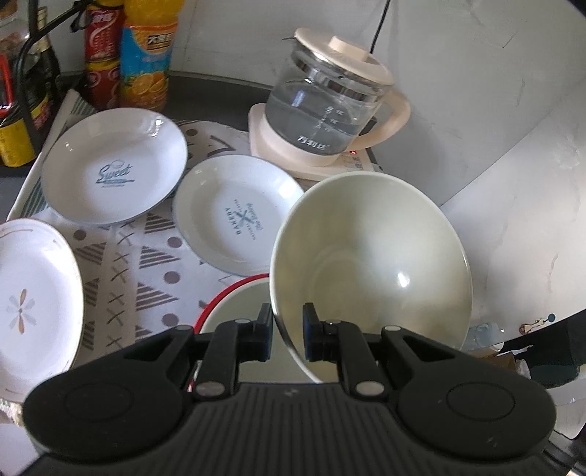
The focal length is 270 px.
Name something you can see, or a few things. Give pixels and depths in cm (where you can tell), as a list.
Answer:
- glass kettle (330,106)
- red-rimmed bowl (234,304): 19.8 cm
- flower plate (33,300)
- large cream bowl (370,264): 21.0 cm
- patterned cloth (147,264): 27.1 cm

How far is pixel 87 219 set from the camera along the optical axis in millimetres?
259

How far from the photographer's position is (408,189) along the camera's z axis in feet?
0.585

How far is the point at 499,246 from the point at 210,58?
0.975 meters

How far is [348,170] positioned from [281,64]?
22.7 cm

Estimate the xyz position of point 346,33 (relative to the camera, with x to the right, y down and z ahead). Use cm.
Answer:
(9.6, -35.9, 35.5)

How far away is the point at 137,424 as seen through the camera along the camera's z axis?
4.2cm

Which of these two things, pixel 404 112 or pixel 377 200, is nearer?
pixel 377 200

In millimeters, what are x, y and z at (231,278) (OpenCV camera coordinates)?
(-67, 39, 305)

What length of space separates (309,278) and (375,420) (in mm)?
144

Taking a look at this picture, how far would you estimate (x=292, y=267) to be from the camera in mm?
167

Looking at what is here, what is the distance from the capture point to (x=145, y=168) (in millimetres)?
322

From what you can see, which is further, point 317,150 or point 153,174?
point 317,150

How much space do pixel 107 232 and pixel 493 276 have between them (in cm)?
103.7

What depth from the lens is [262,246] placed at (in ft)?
1.107

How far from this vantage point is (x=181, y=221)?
11.28 inches

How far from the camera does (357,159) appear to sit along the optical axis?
466 millimetres

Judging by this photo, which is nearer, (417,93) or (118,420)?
(118,420)
